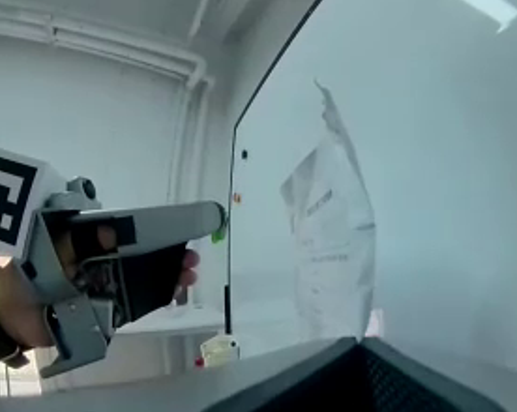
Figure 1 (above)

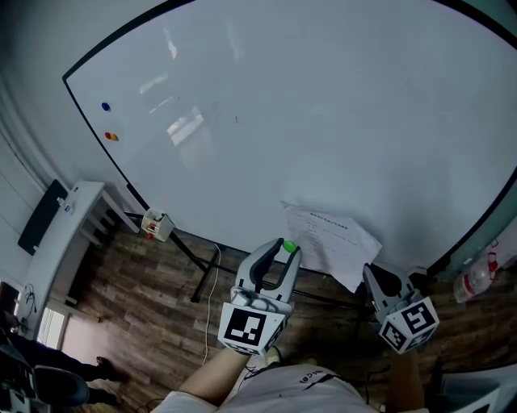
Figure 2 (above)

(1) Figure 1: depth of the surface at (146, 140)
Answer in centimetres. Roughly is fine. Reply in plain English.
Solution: Looks like 251 cm.
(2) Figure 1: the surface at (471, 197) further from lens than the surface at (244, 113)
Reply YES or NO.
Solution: NO
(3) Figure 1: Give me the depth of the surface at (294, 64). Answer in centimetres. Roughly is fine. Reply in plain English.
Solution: Around 50 cm.
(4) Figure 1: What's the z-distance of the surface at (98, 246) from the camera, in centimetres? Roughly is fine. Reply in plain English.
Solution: Around 20 cm.
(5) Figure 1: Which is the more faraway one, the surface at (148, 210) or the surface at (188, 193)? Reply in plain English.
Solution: The surface at (188, 193) is the farther one.
